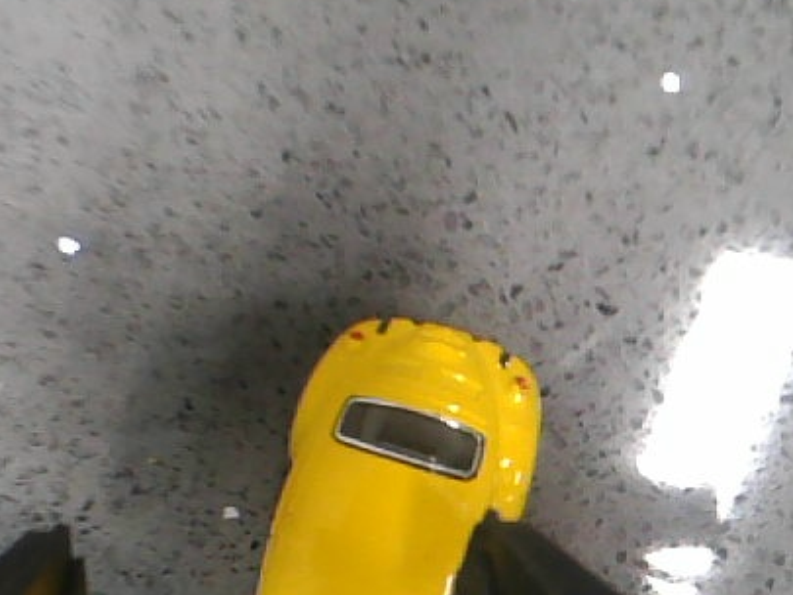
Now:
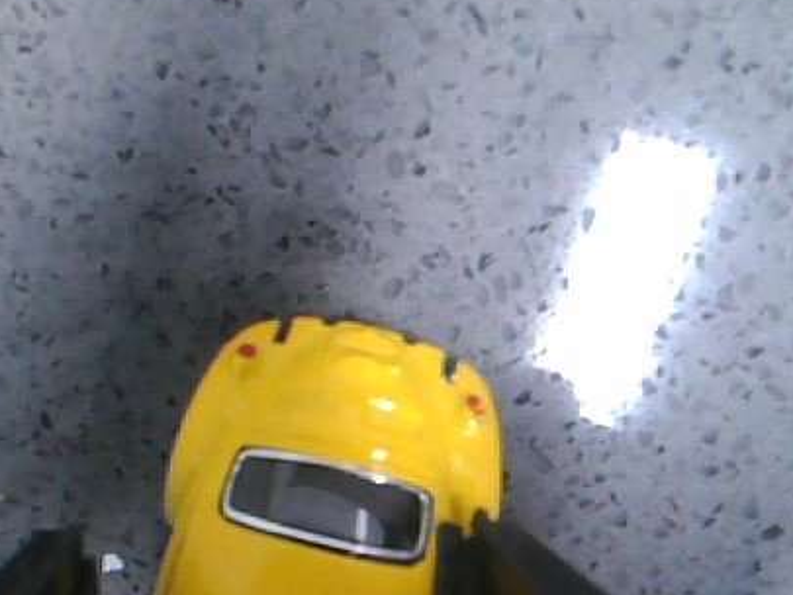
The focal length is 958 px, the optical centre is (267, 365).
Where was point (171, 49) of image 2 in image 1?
[293, 142]
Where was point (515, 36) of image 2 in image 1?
[538, 132]
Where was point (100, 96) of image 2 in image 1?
[241, 174]
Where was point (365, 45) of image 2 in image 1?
[430, 139]
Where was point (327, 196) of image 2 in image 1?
[400, 243]
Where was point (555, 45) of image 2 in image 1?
[567, 140]
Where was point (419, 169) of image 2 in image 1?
[468, 224]
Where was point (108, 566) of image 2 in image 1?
[228, 515]
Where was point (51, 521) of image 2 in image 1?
[186, 480]
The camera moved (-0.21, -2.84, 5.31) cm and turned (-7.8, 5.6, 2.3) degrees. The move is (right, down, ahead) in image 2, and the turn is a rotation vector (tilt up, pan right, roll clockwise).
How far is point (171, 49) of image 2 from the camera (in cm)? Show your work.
Match in image 1: (293, 142)
Lens distortion: small
Without the rotation = (293, 142) rotated by (7.8, -5.6, -2.3) degrees = (186, -1)
Disparity in y = -1 − 49 = -50 px
Pixels from centre = -1 − 365 = -366 px
Depth = (focal length × move down − pixels from centre × move ahead) / disparity = (958 × (-2.84) − (-366) × 5.31) / (-50) = (-2720.72 − (-1943.46)) / (-50) = -777.26 / (-50) = 15.5 cm
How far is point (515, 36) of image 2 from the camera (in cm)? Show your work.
Match in image 1: (538, 132)
Lens distortion: small
Without the rotation = (538, 132) rotated by (7.8, -5.6, -2.3) degrees = (436, -14)
Disparity in x = 436 − 515 = -79 px
Pixels from centre = 436 − 267 = 169 px
Depth = (focal length × move right − pixels from centre × move ahead) / disparity = (958 × (-0.21) − 169 × 5.31) / (-79) = (-201.18 − 897.39) / (-79) = -1098.57 / (-79) = 13.9 cm
